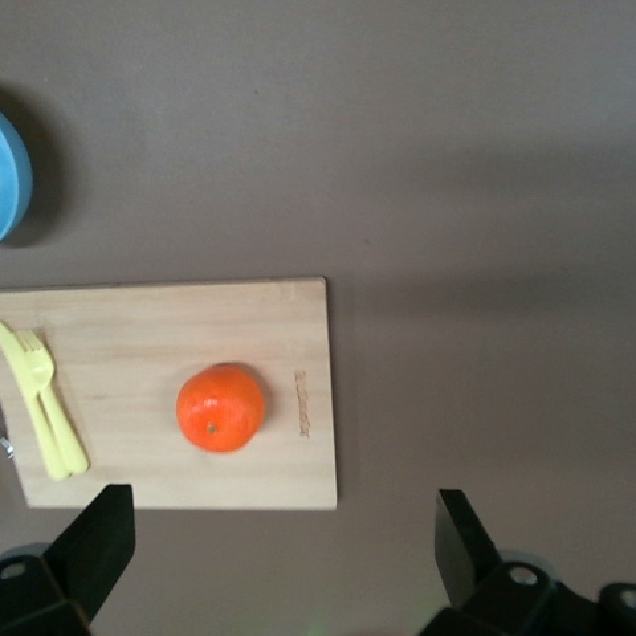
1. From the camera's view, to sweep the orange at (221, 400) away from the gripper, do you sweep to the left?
yes
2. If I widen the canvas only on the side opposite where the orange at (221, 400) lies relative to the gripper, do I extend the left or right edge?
right
